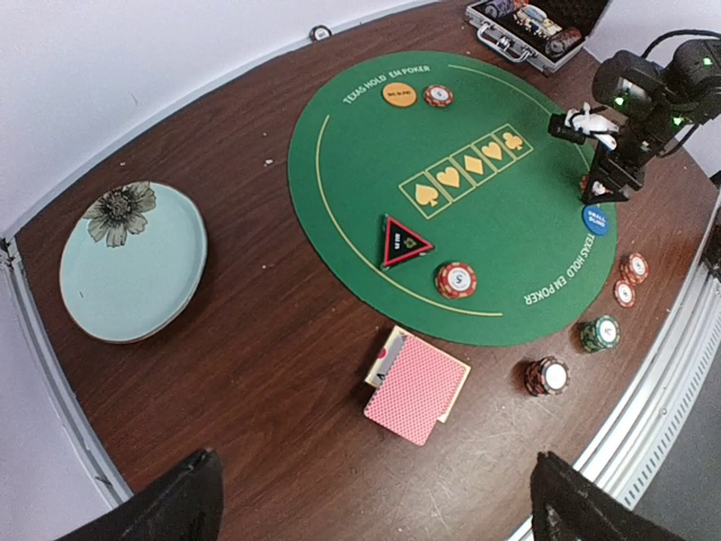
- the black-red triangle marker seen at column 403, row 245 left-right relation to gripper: Right.
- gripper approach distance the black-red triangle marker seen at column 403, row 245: 0.34 m.
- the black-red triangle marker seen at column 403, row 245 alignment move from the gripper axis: Right 0.03 m, then down 0.05 m.
